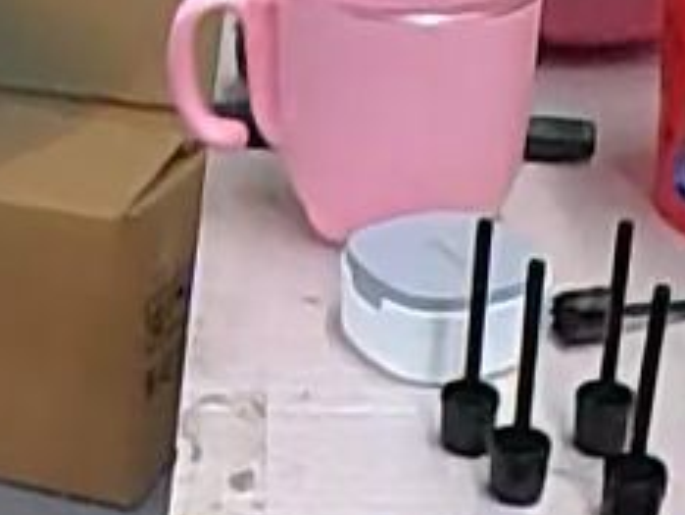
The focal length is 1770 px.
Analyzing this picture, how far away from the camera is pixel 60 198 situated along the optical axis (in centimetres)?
150.2

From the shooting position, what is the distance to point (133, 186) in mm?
1461

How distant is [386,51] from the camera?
0.51 meters

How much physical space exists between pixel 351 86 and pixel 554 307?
92 millimetres

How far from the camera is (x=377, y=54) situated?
0.52 m

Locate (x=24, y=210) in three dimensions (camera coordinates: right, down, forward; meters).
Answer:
(-0.273, -0.040, 1.527)

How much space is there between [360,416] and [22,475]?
4.159ft

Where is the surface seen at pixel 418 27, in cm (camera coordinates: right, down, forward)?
(2.2, -6.5, 50.2)

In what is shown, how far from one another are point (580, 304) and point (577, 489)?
0.241ft

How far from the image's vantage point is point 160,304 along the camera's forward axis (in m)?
1.55

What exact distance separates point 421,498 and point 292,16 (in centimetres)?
15.8

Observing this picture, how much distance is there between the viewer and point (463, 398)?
457 millimetres

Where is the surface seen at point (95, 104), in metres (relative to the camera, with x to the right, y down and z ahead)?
(-0.230, -0.143, 1.655)

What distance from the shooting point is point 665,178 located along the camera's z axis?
57.0 cm

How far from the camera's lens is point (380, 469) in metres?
0.46

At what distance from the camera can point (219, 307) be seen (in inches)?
20.55

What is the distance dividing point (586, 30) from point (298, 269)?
211mm

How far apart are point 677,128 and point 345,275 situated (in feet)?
0.46
